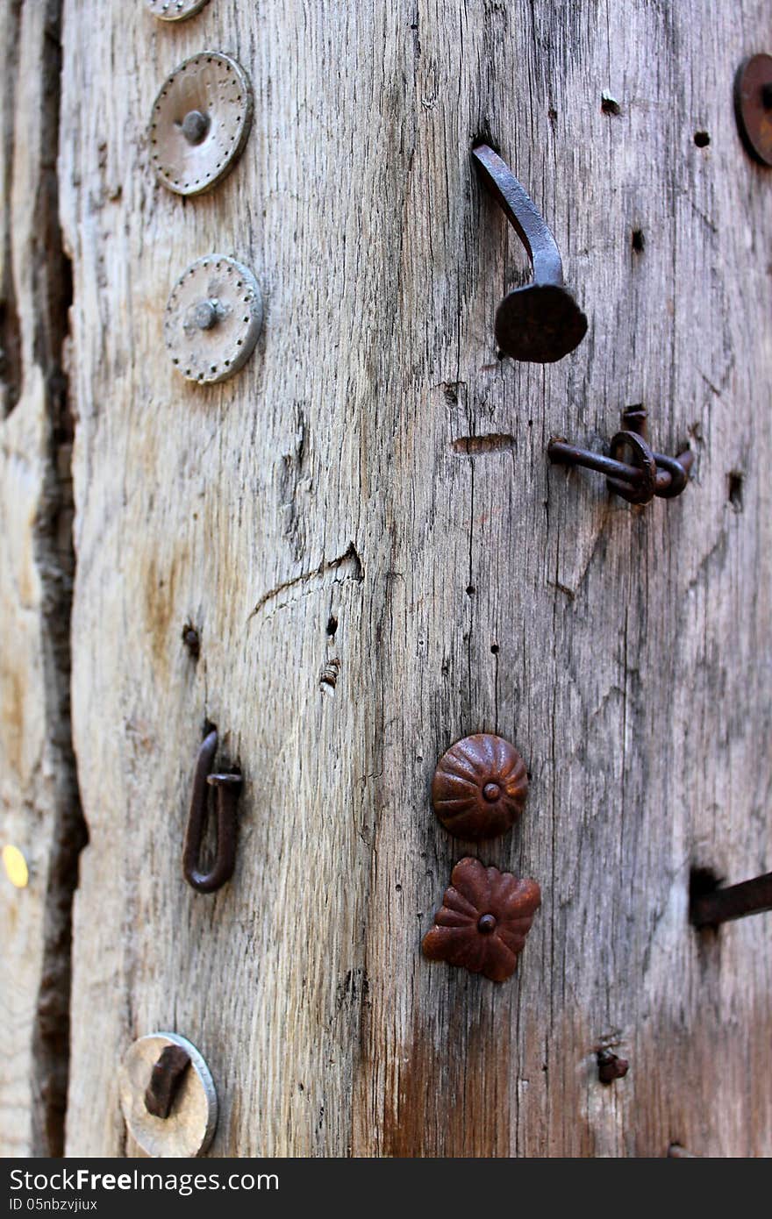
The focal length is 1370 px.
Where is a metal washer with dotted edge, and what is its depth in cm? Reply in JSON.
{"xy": [200, 122], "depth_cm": 42.1}
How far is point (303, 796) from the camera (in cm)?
39.6
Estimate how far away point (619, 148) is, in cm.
41.3
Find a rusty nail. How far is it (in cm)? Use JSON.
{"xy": [547, 295], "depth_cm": 35.1}
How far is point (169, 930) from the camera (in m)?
0.421
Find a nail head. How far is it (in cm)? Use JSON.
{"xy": [212, 319], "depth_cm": 41.6}
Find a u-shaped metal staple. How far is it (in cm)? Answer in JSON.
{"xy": [200, 822], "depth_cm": 40.8}
